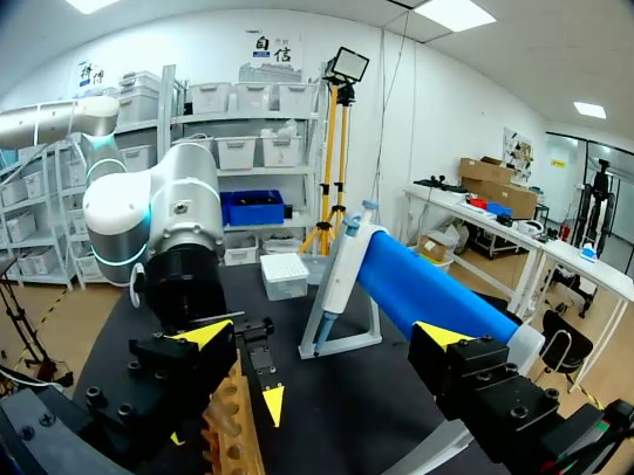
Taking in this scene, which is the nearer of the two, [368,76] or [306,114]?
[306,114]

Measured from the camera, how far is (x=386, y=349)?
44.0 cm

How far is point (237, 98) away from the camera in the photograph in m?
1.534

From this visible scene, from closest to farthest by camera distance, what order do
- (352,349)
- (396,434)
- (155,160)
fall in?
(396,434)
(352,349)
(155,160)

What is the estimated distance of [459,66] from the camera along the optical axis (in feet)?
7.641

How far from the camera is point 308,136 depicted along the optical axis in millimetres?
2093

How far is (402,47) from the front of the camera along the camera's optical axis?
2.098m

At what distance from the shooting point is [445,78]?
2.365m

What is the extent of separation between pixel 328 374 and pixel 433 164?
9.744 feet

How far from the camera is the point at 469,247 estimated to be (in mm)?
2934

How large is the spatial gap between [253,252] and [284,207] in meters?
0.440

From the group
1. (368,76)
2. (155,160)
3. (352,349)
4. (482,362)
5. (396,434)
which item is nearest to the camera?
(482,362)

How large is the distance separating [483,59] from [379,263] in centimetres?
356.4

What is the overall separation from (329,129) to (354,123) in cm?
83.9

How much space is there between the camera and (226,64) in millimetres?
1773

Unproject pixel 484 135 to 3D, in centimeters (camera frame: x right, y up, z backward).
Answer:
(246.0, 152.5, -280.6)

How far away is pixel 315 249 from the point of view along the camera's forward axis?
2.056 meters

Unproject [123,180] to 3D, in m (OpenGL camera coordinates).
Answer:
(-0.258, 0.075, -0.249)

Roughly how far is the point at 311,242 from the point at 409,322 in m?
1.682

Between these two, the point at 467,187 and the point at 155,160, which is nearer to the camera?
the point at 155,160

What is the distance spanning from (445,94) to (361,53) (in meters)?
1.243

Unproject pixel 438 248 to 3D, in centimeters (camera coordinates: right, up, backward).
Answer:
(108.1, -9.8, -201.0)

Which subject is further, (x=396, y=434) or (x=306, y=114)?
(x=306, y=114)
